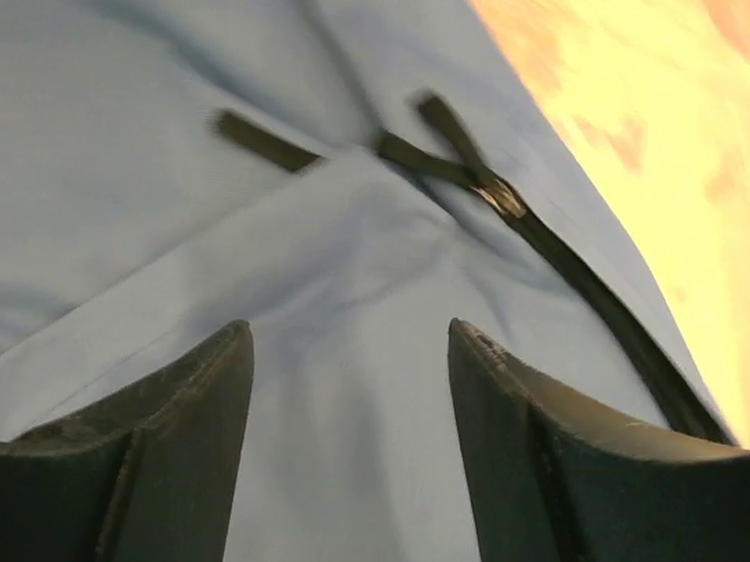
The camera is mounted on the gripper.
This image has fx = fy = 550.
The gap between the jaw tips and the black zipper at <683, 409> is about 0.16 meters.
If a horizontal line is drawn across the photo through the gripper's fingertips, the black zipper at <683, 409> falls below it.
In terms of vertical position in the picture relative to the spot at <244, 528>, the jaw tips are further up.
